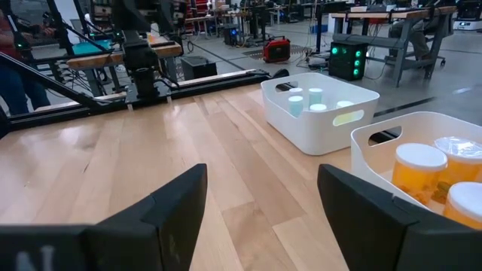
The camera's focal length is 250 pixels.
Left or right: which way must the jaws travel to line up with the round white cap at (x=295, y=98)?

Right.

Tell me the along-axis distance from the gripper's tips to the white bin at (x=318, y=138).

258 mm.

What's the camera's distance to the round white cap at (x=295, y=98)?

475 mm.

Quick one: lateral offset from the jaws to the white bin at (x=318, y=138)?

110 mm right.

